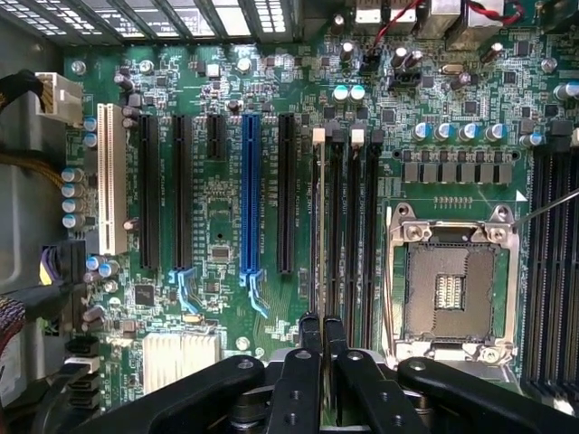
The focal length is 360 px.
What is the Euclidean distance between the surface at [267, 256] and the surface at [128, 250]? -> 8.5 centimetres
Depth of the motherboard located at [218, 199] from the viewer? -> 21.1 centimetres
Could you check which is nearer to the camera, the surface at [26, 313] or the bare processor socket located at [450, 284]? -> the surface at [26, 313]
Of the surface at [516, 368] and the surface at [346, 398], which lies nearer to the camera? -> the surface at [346, 398]
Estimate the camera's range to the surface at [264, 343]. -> 21.4 centimetres
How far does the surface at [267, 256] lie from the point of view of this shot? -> 21.1 centimetres
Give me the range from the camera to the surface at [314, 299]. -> 21.0 centimetres
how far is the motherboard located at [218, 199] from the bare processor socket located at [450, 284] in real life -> 14.3 centimetres
